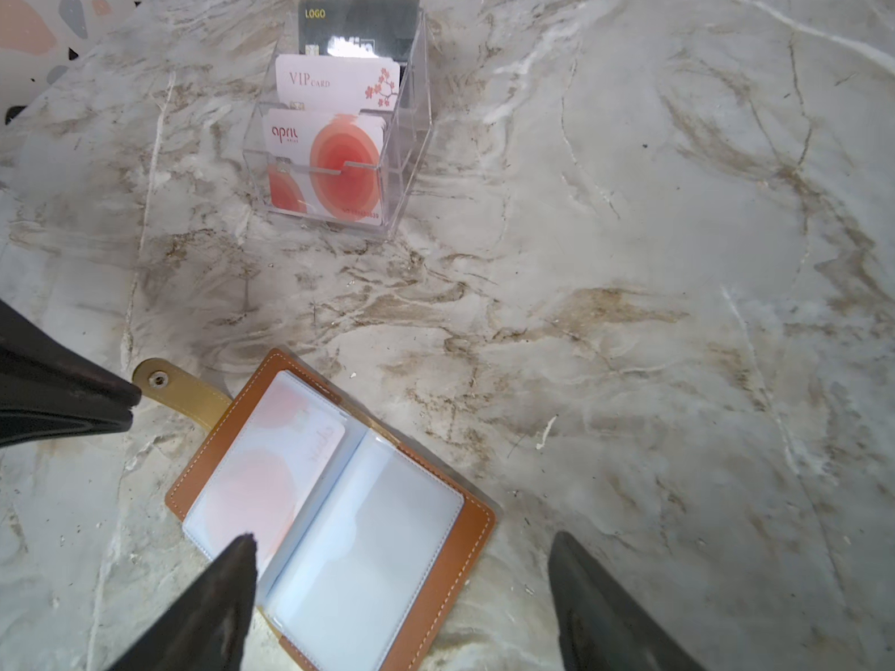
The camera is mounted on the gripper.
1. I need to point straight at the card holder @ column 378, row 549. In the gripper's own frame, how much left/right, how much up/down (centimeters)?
1 cm left, 8 cm down.
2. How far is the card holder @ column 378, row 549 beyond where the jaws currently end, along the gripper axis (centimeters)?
6 cm.
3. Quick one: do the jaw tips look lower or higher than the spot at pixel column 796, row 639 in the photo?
Higher.
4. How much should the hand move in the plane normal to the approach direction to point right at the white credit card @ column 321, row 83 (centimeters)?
5 cm left, 11 cm up.
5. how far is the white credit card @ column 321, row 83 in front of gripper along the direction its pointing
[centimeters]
22 cm.
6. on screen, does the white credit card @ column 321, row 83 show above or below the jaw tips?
Above.
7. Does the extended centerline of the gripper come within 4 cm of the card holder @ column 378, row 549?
No.
